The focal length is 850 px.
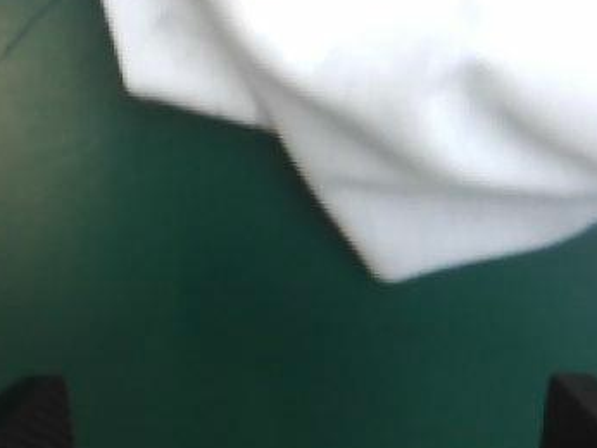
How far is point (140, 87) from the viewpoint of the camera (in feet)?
0.482

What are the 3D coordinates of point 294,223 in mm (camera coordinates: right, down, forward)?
(-1, 0, 155)

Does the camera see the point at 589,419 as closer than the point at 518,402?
Yes

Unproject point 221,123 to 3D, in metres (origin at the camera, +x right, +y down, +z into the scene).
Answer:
(-0.014, -0.018, 0.152)

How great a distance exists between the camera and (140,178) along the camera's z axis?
15.5cm

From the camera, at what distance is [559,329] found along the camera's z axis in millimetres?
158

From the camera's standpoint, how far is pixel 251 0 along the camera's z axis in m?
0.139

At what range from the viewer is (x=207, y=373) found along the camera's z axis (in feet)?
0.535

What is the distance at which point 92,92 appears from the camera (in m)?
0.151

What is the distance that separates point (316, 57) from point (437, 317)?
0.176ft

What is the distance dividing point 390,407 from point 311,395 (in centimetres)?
1.5

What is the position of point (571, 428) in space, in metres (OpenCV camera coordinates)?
(0.034, 0.026, 0.107)

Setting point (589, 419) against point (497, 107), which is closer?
point (589, 419)

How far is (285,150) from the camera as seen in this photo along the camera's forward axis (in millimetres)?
152

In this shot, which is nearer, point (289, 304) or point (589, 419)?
point (589, 419)

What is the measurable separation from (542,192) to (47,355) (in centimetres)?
9.7

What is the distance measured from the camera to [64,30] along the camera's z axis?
0.488 feet

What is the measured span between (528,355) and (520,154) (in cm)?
3.9

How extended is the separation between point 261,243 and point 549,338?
56 mm

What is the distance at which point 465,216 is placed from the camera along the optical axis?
15.2 cm

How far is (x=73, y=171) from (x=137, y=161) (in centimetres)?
1.2
